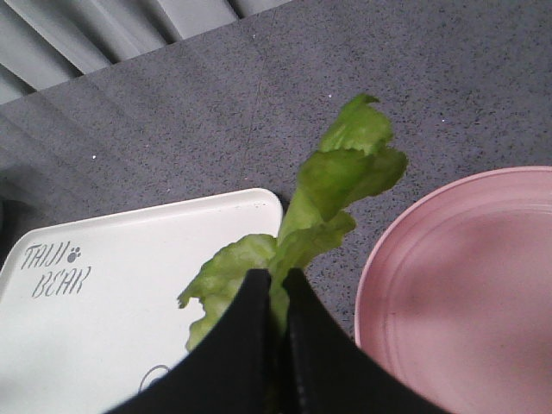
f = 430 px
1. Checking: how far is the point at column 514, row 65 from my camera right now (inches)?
14.1 in, roughly.
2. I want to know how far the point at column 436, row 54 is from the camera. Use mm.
Roughly 403 mm.
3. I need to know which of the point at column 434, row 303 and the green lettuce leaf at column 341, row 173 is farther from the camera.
The point at column 434, row 303 is the more distant one.
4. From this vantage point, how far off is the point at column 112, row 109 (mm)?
It's about 630 mm away.
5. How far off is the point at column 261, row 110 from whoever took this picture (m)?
It's 0.476 m away.
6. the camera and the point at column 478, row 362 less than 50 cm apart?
yes
